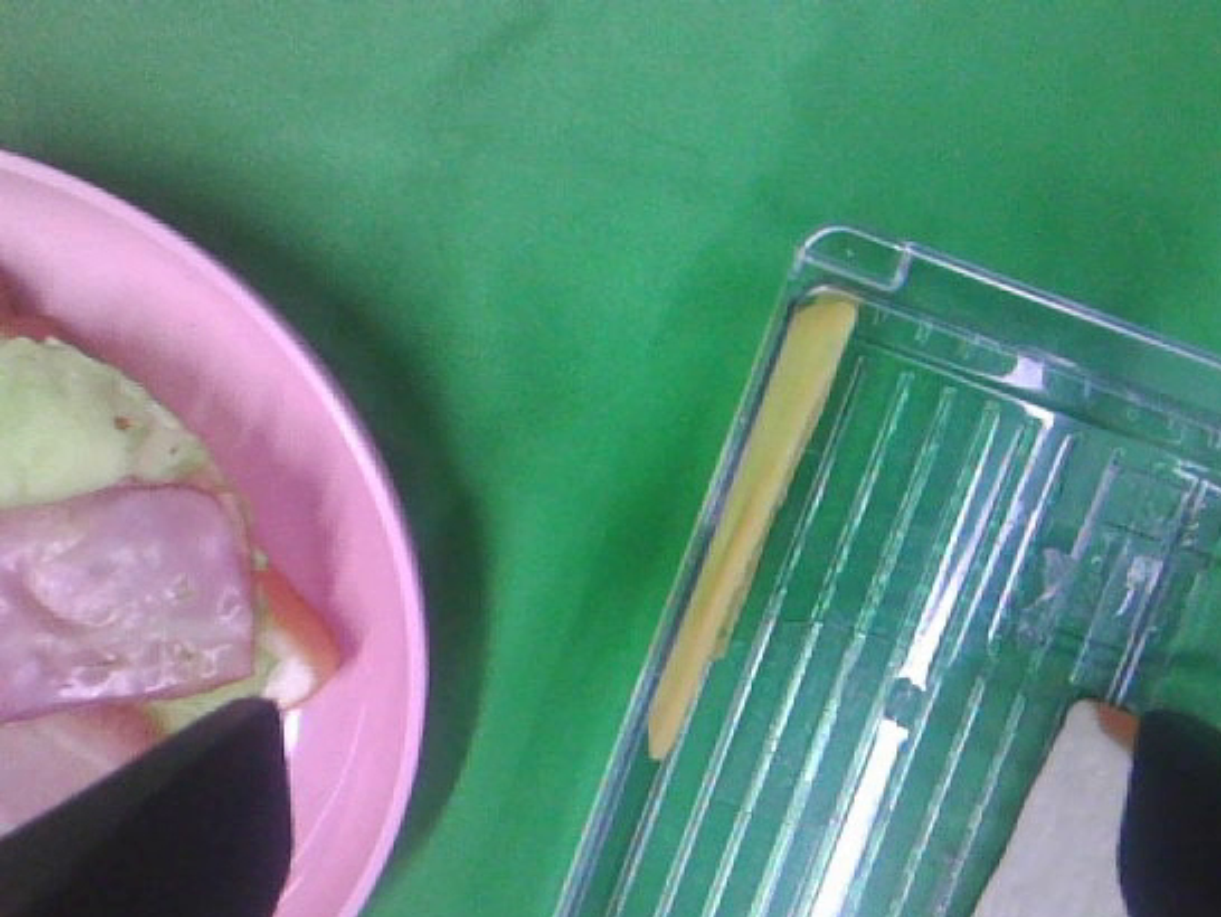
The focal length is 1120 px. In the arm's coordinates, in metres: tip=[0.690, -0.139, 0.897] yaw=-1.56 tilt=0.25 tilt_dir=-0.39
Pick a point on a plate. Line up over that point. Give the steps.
Plate: pixel (137, 291)
Spot straight below the gripper: (639, 547)
Error right in the picture ≈ -0.103 m
Error up in the picture ≈ 0.056 m
Picture right, in the arm's axes = (cos(yaw), sin(yaw)) = (cos(-1.56), sin(-1.56)) = (0.011, -1.000)
Picture up, in the arm's axes = (-sin(yaw), cos(yaw)) = (1.000, 0.011)
Move = error right × picture right + error up × picture up = -0.103 × (0.011, -1.000) + 0.056 × (1.000, 0.011) = (0.055, 0.104) m
Target = tip + move = (0.690, -0.139) + (0.055, 0.104) = (0.745, -0.035) m
Length of the move = √(0.055² + 0.104²) = 0.118 m
Lined up already (within 0.02 m)? 0.118 ≥ 0.02, so no
